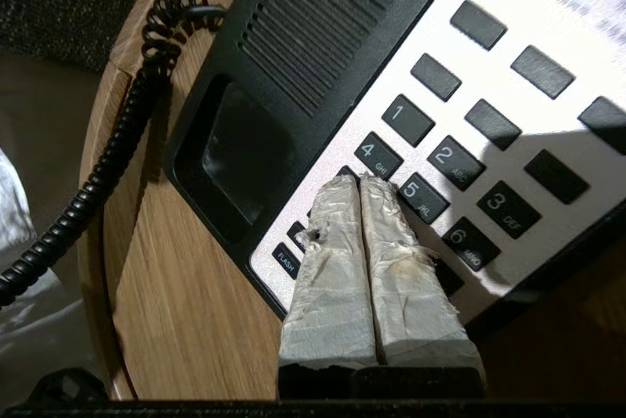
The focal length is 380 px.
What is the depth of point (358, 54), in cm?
12.2
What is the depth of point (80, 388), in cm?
45.6
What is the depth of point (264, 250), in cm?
15.6
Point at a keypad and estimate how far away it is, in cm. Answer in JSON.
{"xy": [422, 198], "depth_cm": 11.9}
